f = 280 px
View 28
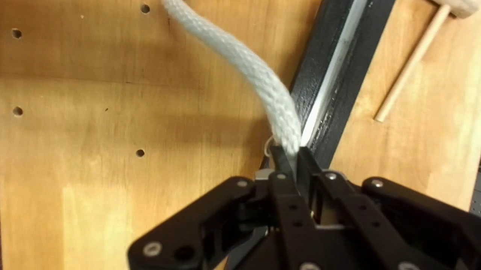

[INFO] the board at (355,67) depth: 274 mm
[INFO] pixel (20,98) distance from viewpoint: 296 mm
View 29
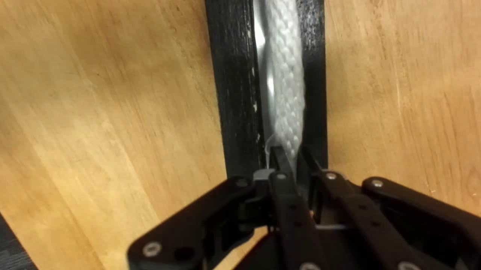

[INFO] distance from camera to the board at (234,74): 167 mm
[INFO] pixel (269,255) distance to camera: 83 mm
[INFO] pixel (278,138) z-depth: 166 mm
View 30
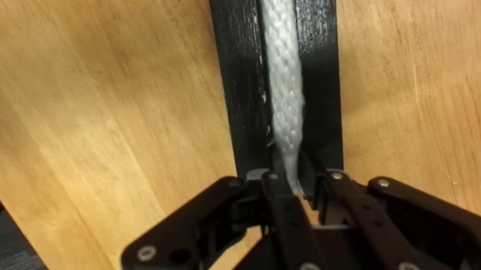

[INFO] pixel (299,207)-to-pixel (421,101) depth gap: 113 mm
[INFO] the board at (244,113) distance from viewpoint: 165 mm
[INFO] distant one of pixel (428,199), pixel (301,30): pixel (301,30)
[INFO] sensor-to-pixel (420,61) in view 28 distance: 341 mm
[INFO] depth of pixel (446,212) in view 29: 101 mm
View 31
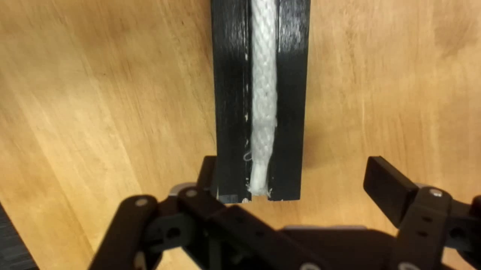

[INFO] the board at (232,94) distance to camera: 201 mm
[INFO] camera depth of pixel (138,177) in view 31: 281 mm
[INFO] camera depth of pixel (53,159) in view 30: 246 mm
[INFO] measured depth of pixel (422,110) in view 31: 265 mm
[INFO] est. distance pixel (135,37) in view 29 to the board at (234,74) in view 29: 104 mm
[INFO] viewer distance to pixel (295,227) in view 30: 86 mm
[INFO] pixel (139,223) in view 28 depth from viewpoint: 332 mm
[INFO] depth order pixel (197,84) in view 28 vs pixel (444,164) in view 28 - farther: pixel (444,164) in view 28
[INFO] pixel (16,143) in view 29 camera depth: 247 mm
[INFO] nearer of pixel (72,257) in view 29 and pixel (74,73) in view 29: pixel (74,73) in view 29
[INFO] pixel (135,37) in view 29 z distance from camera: 219 mm
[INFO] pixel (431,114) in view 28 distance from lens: 355 mm
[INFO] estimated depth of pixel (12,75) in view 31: 250 mm
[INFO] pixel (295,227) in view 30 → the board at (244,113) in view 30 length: 91 mm
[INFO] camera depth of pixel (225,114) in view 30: 226 mm
